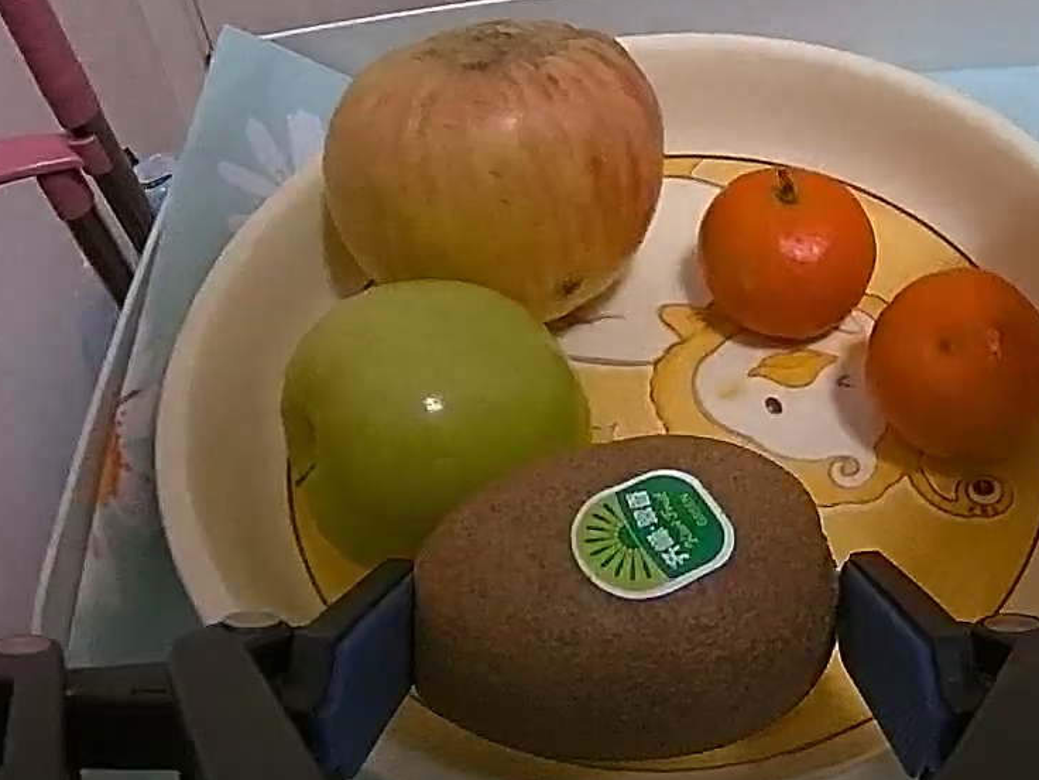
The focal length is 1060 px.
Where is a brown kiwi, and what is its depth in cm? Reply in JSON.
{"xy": [541, 659], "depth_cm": 13.0}
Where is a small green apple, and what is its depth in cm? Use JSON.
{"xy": [422, 390], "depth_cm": 17.0}
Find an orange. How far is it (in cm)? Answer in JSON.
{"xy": [956, 352], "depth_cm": 19.1}
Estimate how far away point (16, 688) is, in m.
0.082
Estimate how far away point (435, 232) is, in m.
0.202
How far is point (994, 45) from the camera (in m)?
0.299
